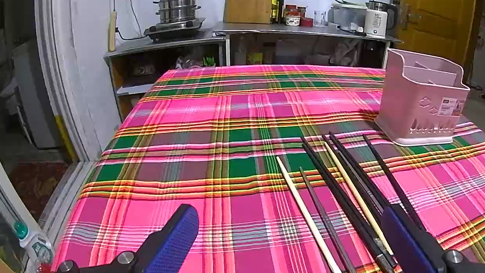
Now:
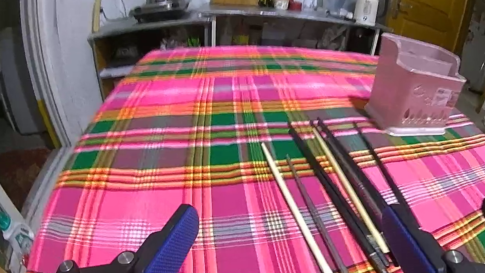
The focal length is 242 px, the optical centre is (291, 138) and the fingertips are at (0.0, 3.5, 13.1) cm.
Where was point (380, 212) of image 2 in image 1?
[384, 215]
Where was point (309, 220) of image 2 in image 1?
[320, 225]
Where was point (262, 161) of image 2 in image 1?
[278, 173]
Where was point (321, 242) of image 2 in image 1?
[332, 245]
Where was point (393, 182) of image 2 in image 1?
[401, 189]
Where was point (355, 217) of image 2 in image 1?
[363, 222]
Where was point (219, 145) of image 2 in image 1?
[237, 159]
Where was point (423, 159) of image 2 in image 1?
[430, 167]
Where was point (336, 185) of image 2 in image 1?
[347, 193]
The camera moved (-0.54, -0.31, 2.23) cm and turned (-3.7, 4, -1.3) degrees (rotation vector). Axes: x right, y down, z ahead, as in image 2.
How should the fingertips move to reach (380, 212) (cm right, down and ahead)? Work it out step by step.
Match in image 1: (384, 215)
Lens distortion: too large to triangulate
Depth by eye ≈ 23.2 cm
Right of the camera ≈ 9.3 cm
Down from the camera ≈ 7.7 cm
Offset = (right, down, depth) − fingertips = (9.3, 7.7, 23.2) − (0.0, 3.5, 13.1) = (9.3, 4.2, 10.1) cm
Between the fingers? no
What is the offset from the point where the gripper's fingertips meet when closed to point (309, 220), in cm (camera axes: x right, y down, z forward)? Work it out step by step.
Match in image 1: (320, 225)
Lens distortion: too large to triangulate
Depth by eye ≈ 22.2 cm
Right of the camera ≈ 1.7 cm
Down from the camera ≈ 7.8 cm
Offset = (right, down, depth) − fingertips = (1.7, 7.8, 22.2) − (0.0, 3.5, 13.1) = (1.7, 4.3, 9.1) cm
Between the fingers? no
